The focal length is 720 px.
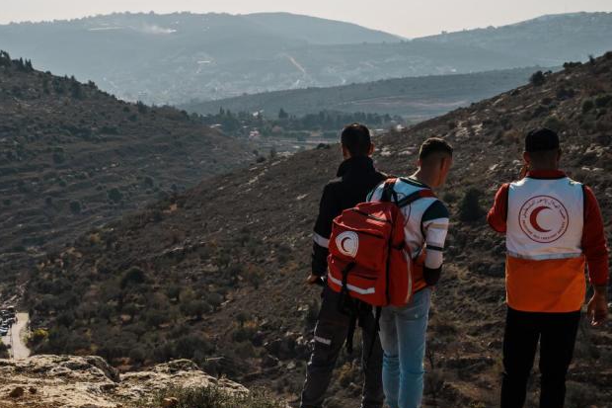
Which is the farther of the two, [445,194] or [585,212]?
[445,194]

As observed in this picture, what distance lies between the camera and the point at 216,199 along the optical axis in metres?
36.9

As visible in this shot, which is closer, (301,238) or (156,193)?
(301,238)

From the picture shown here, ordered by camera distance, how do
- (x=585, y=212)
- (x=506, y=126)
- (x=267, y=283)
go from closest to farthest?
1. (x=585, y=212)
2. (x=267, y=283)
3. (x=506, y=126)

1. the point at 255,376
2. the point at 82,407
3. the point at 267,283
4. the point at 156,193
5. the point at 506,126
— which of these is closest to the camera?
the point at 82,407

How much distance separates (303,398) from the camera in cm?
496

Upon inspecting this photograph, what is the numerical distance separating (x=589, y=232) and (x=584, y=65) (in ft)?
109

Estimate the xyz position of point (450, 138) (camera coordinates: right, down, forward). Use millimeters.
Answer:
(6282, -2834, 31672)

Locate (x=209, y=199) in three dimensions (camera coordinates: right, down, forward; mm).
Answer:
(-5067, -257, 37402)

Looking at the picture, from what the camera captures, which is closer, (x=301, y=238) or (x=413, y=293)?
(x=413, y=293)

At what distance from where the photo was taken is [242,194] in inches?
1424

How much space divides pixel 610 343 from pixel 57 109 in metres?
69.4

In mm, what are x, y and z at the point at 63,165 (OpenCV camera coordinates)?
(-21547, -3426, 62570)

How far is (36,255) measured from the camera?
47.4 meters

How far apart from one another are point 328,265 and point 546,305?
133cm

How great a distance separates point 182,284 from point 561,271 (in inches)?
848

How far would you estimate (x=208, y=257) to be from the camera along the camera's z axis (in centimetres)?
2716

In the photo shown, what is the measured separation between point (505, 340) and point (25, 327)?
24988 millimetres

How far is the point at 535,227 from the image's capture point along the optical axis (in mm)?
4283

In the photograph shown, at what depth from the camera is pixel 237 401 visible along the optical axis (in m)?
6.98

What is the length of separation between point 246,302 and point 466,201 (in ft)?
22.9

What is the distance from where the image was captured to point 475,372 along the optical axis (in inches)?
532

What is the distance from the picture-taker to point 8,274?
41.8 m
